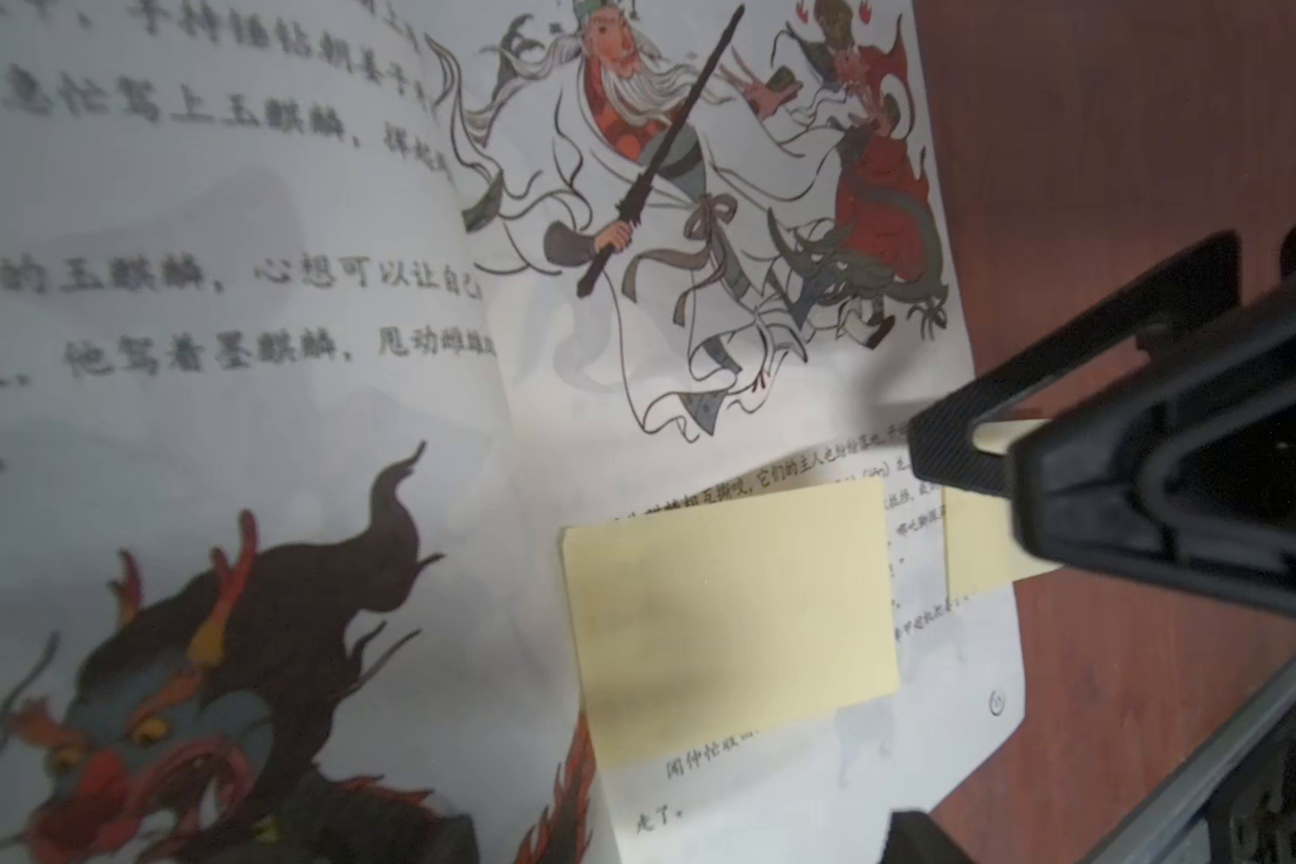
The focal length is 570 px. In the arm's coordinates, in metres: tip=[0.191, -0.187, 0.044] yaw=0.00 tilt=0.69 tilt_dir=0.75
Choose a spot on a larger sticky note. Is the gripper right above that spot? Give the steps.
Larger sticky note: at (730, 611)
Going straight down, the gripper lands at: (606, 741)
Error right in the picture ≈ 0.030 m
Error up in the picture ≈ 0.025 m
Picture right, in the arm's axes = (cos(yaw), sin(yaw)) = (cos(0.00), sin(0.00)) = (1.000, 0.000)
Picture up, in the arm's axes = (-sin(yaw), cos(yaw)) = (0.000, 1.000)
Move = error right * picture right + error up * picture up = 0.030 * (1.000, 0.000) + 0.025 * (0.000, 1.000) = (0.030, 0.025) m
Goal = tip + move = (0.191, -0.187) + (0.030, 0.025) = (0.221, -0.162) m
Length of the move = sqrt(0.030^2 + 0.025^2) = 0.039 m
Lined up (within 0.02 m)? 0.039 >= 0.02, so no
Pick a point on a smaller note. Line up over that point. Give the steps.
Smaller note: at (975, 549)
Going straight down, the gripper lands at: (606, 741)
Error right in the picture ≈ 0.132 m
Error up in the picture ≈ 0.033 m
Picture right, in the arm's axes = (cos(yaw), sin(yaw)) = (cos(0.00), sin(0.00)) = (1.000, 0.000)
Picture up, in the arm's axes = (-sin(yaw), cos(yaw)) = (0.000, 1.000)
Move = error right * picture right + error up * picture up = 0.132 * (1.000, 0.000) + 0.033 * (0.000, 1.000) = (0.132, 0.033) m
Goal = tip + move = (0.191, -0.187) + (0.132, 0.033) = (0.323, -0.154) m
Length of the move = sqrt(0.132^2 + 0.033^2) = 0.136 m
Lined up before the move (within 0.02 m)? 0.136 >= 0.02, so no
